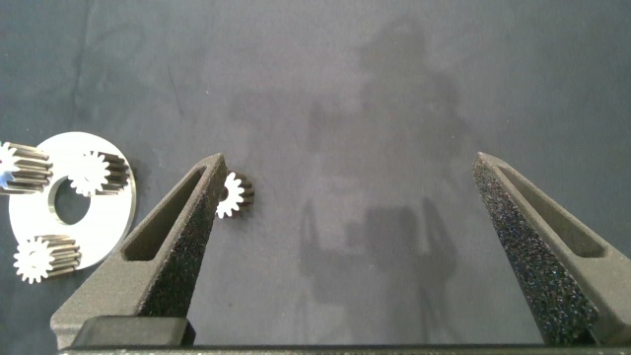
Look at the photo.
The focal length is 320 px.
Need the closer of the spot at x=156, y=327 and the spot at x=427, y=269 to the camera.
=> the spot at x=156, y=327
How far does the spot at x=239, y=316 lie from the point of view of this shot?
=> approximately 286 millimeters
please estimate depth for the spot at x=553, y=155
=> approximately 257 millimeters
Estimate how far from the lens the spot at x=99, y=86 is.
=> approximately 331 millimeters
